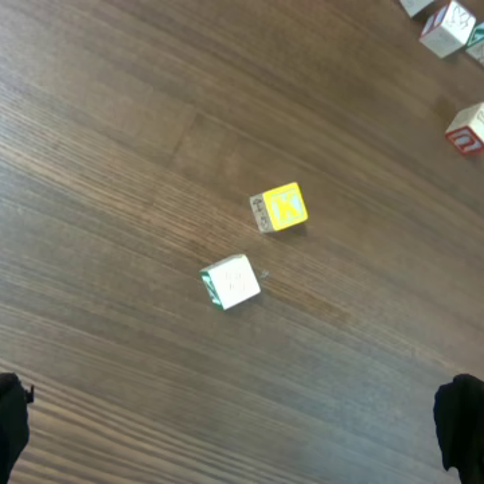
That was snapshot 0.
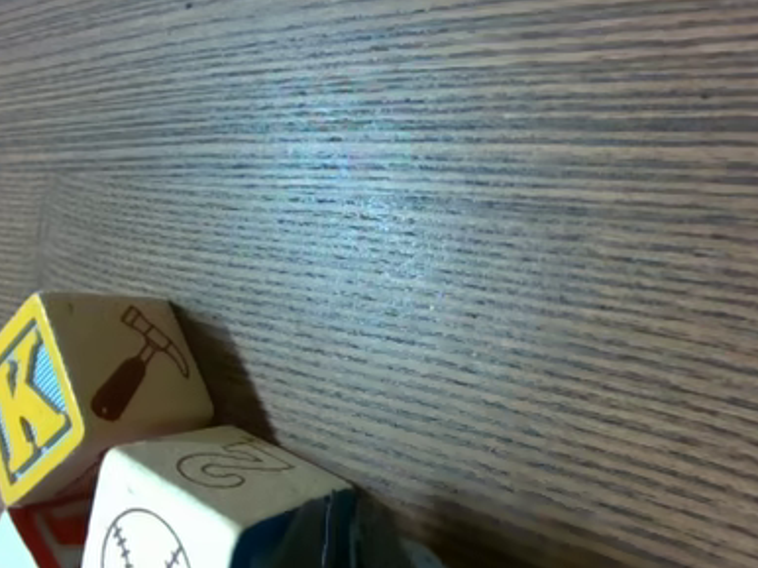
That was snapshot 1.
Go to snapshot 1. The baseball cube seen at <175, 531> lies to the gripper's left.
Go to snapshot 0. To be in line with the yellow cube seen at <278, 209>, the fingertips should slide 1.1 inches right.
